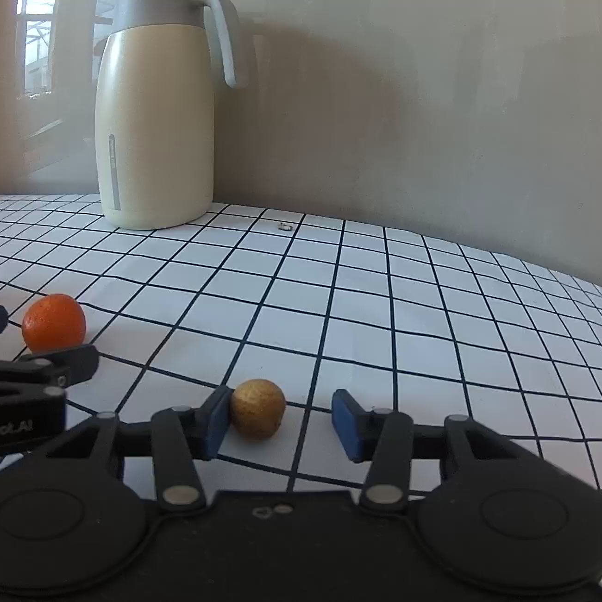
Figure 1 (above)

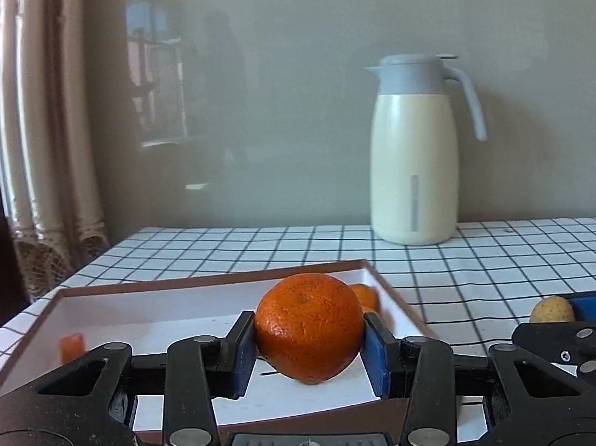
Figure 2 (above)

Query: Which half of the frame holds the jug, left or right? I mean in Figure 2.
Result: Right.
